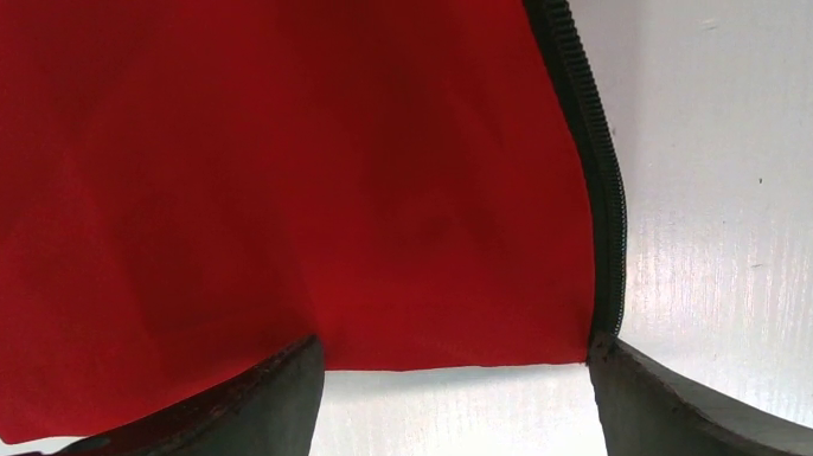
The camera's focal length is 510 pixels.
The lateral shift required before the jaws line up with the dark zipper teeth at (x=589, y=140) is 3.6 centimeters to the right.
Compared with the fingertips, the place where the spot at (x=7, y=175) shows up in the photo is higher.
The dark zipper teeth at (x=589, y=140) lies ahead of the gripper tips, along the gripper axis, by 3.4 centimeters.
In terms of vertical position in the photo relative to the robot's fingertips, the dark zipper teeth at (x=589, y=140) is further up.
